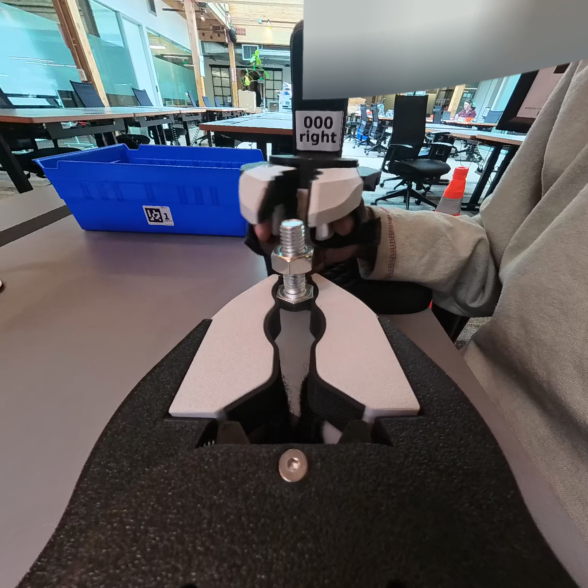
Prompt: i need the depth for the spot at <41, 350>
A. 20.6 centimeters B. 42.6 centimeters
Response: A.

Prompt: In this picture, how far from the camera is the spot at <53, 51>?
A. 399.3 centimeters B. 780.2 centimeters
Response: A.

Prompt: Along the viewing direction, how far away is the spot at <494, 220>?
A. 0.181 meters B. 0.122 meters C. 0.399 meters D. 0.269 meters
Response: D.

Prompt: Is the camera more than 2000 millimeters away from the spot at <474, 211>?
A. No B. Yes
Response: B.

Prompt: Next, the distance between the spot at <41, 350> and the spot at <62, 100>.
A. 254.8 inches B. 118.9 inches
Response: A.

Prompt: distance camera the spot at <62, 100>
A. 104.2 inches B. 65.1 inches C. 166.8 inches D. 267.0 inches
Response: C.

